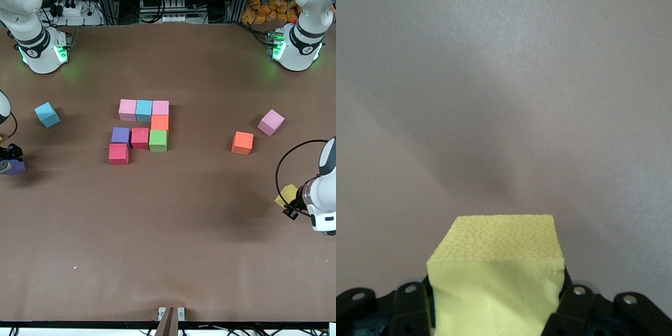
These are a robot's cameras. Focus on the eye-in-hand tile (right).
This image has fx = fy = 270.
the yellow block @ (496,277) depth (from camera) (cm) ... 11.5
deeper object, pixel (605,74) vs pixel (454,138) ... pixel (454,138)
pixel (467,204) distance from viewpoint (cm) ... 28.6
pixel (522,94) z-depth (cm) ... 24.9
pixel (522,169) depth value (cm) ... 26.6
